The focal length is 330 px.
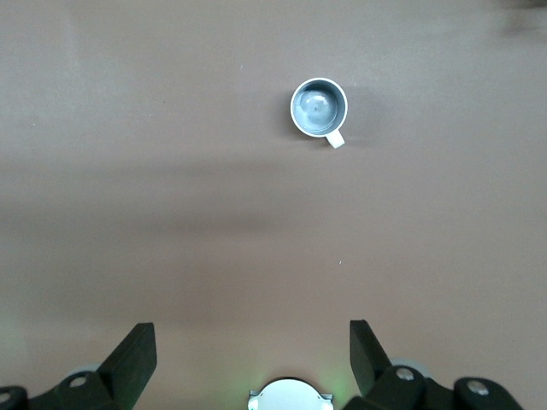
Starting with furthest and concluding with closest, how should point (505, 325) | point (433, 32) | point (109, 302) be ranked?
1. point (109, 302)
2. point (505, 325)
3. point (433, 32)

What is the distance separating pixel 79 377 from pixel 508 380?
0.835 meters

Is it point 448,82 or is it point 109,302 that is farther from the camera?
point 109,302

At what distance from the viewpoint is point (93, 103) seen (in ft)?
1.975

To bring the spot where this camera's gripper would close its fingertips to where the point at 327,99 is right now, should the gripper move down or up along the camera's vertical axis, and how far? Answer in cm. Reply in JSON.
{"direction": "up", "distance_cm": 24.0}

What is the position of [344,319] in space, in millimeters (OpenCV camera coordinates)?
(140, 229, 669)

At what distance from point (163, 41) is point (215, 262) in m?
0.415

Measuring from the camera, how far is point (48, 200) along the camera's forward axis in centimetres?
66.2

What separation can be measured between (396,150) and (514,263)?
308 mm

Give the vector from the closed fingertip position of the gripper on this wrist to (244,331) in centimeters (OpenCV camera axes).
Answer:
(-5.5, 20.7, 53.6)

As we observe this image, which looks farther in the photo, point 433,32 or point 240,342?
point 240,342

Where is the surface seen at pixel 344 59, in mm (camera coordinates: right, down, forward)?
(114, -243, 543)

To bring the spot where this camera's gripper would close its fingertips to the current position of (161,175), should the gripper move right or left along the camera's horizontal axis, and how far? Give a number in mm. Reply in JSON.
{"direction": "left", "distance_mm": 206}

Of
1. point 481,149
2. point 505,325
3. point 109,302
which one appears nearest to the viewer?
point 481,149

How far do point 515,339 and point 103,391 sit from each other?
78.2 centimetres

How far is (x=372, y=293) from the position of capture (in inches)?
25.50

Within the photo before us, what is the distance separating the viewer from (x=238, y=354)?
718 millimetres

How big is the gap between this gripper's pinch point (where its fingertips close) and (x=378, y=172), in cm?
47.9

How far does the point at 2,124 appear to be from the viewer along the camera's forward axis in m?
0.628

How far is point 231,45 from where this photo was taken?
554mm

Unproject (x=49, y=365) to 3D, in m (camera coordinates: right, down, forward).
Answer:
(-0.535, 0.377, 0.777)

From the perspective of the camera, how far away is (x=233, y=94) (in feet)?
1.884

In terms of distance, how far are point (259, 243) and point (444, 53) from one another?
1.492ft

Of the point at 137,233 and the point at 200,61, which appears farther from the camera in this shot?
the point at 137,233

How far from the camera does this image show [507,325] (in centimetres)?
63.8

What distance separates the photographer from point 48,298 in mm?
728

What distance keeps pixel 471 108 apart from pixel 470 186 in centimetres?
13.4
